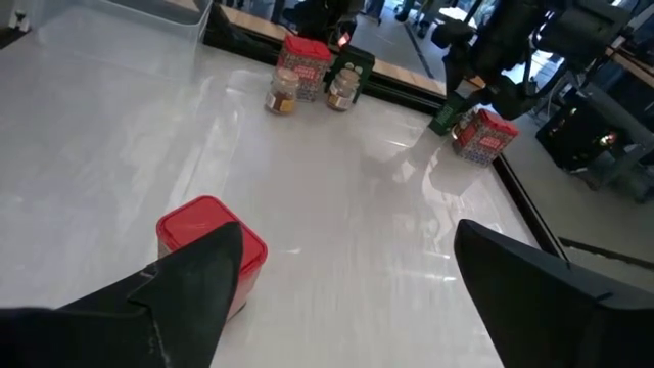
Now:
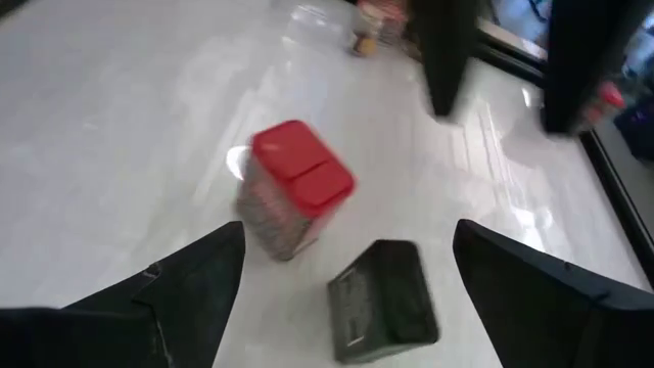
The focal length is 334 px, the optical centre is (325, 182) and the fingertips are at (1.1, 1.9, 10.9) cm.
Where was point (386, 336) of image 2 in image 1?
out of view
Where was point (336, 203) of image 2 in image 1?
[252, 271]
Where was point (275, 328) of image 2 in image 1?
out of view
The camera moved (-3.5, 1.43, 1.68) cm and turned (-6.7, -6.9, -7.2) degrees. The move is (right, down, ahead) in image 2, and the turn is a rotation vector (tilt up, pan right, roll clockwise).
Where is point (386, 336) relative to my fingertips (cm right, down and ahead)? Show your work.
Same point in image 1: out of view, so can't triangulate
Depth ≈ 17.0 cm
Right of the camera = (x - centre x) · depth / focal length = (386 - 325) · 17.0 / 334 = 3.1 cm
Down from the camera = (y - centre y) · depth / focal length = (336 - 182) · 17.0 / 334 = 7.8 cm
Offset = (right, down, depth) - fingertips = (3.1, 7.8, 17.0) - (1.1, 1.9, 10.9) = (2.0, 5.9, 6.1) cm
Between the fingers? no
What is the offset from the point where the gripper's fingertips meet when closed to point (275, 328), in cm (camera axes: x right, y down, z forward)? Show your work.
Same point in image 1: out of view, so can't triangulate
Depth ≈ 23.0 cm
Right of the camera = (x - centre x) · depth / focal length = (275 - 325) · 23.0 / 334 = -3.4 cm
Down from the camera = (y - centre y) · depth / focal length = (328 - 182) · 23.0 / 334 = 10.1 cm
Offset = (right, down, depth) - fingertips = (-3.4, 10.1, 23.0) - (1.1, 1.9, 10.9) = (-4.5, 8.2, 12.1) cm
Between the fingers? no
